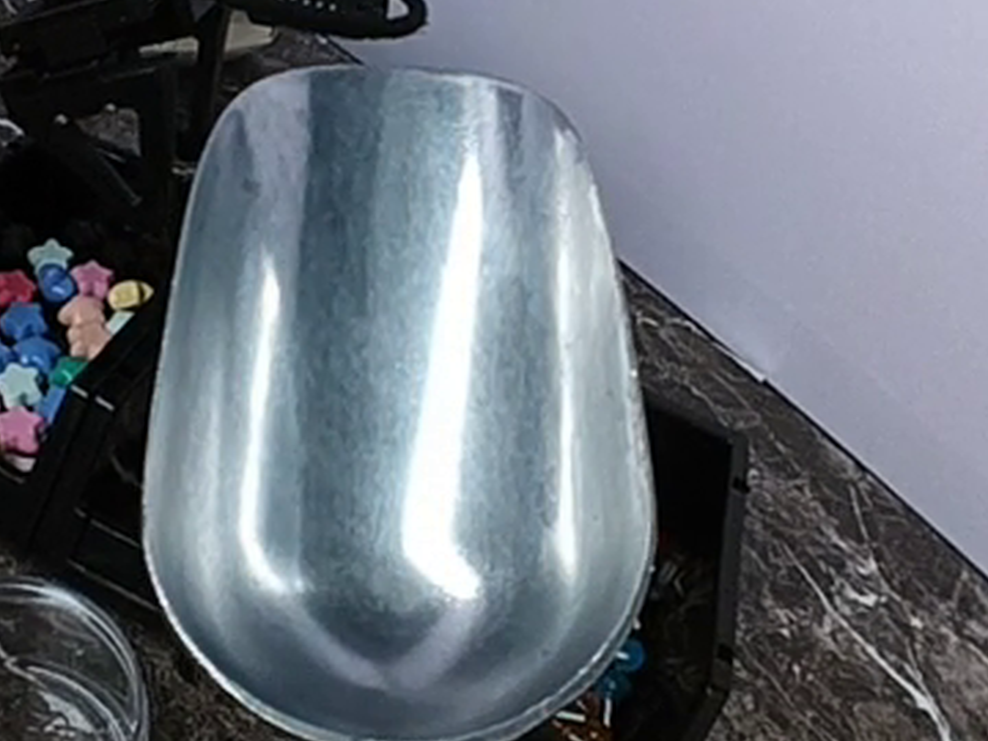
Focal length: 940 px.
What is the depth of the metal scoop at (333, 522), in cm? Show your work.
Real size ≈ 6.1 cm
Endpoints: (146, 522), (651, 522)
Size in pixels = 651 − 146 = 505 px
Distance = focal length × real size ÷ size in pixels = 940 × 6.1 ÷ 505 = 11.4 cm
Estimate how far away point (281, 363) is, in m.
0.131
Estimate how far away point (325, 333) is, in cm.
13.4
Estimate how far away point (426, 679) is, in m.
0.108
